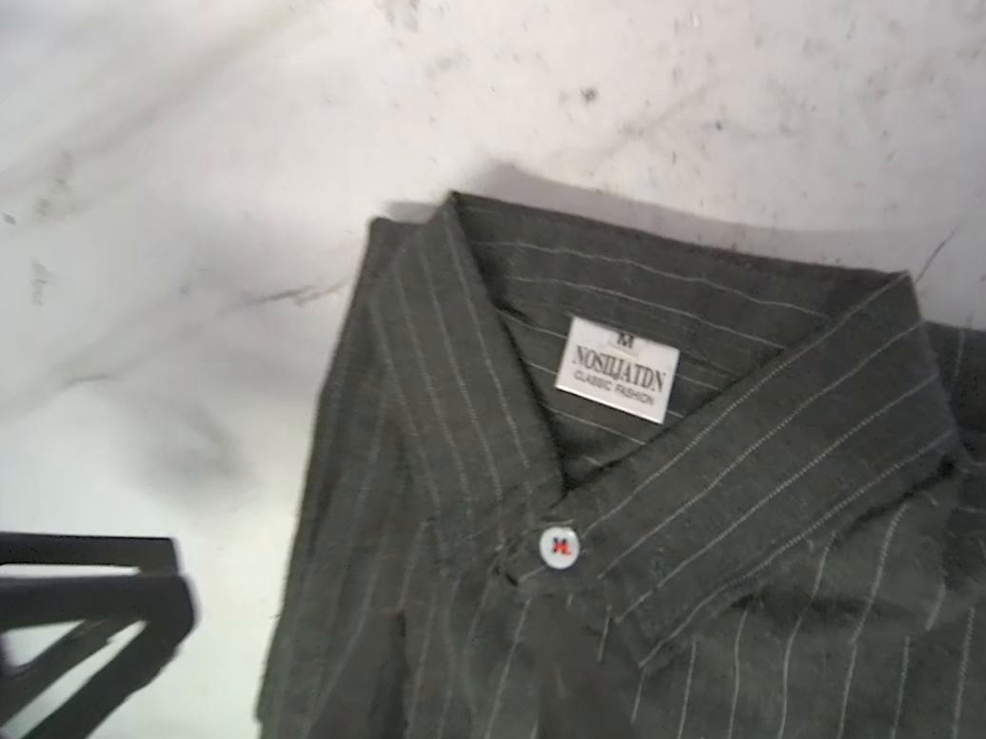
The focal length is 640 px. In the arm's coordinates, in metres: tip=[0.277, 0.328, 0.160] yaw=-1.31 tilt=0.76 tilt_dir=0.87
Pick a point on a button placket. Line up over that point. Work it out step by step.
Button placket: at (517, 732)
Spot straight below the gripper: (628, 510)
Error right in the picture ≈ -0.032 m
Error up in the picture ≈ -0.058 m
Picture right, in the arm's axes = (cos(yaw), sin(yaw)) = (cos(-1.31), sin(-1.31)) = (0.258, -0.966)
Picture up, in the arm's axes = (-sin(yaw), cos(yaw)) = (0.966, 0.258)
Move = error right · picture right + error up · picture up = -0.032 · (0.258, -0.966) + (-0.058) · (0.966, 0.258) = (-0.064, 0.016) m
Target = tip + move = (0.277, 0.328) + (-0.064, 0.016) = (0.213, 0.344) m
Distance to move = √((-0.064)² + 0.016²) = 0.066 m
Lined up before moving (within 0.02 m)? 0.066 ≥ 0.02, so no
